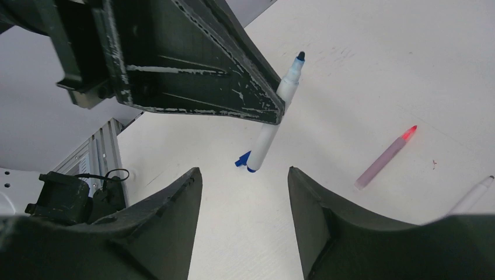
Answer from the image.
Q1. Horizontal direction for moving the white pen at pixel (477, 192) to the magenta-capped pen at pixel (397, 145)? (left/right)
A1. left

Q2. Within the camera frame, is the magenta-capped pen at pixel (397, 145) situated up or down from the white pen at pixel (477, 192)?
A2. up

Q3. Does a forward translation of 30 cm carry the gripper's fingertips past the point level with the magenta-capped pen at pixel (397, 145)?
A3. yep

